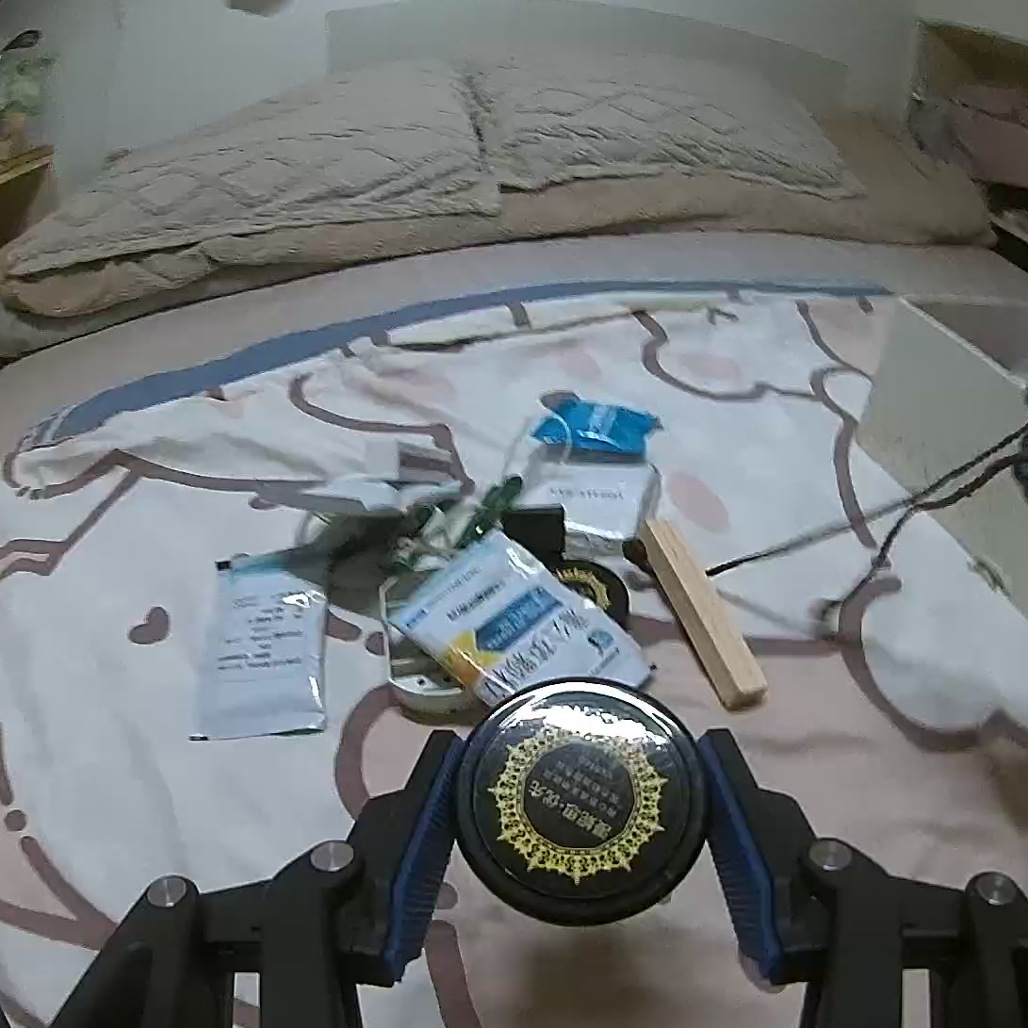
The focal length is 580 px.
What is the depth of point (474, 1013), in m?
0.15
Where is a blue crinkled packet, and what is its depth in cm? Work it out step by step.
Position in the image: (595, 425)
Edge pixels: (545, 419), (646, 437)
Size in the image = √((646 - 545)² + (437 - 419)²) = 103 px
Real size ≈ 6.1 cm
Depth = focal length × real size / size in the image = 580 × 6.1 / 103 = 34.3 cm
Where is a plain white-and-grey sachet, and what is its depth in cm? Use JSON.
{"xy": [261, 656], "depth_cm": 23.4}
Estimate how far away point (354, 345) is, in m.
0.39
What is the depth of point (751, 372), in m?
0.41
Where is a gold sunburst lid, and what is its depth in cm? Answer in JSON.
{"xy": [583, 794], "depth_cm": 10.0}
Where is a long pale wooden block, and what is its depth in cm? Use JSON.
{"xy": [704, 628], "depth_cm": 24.7}
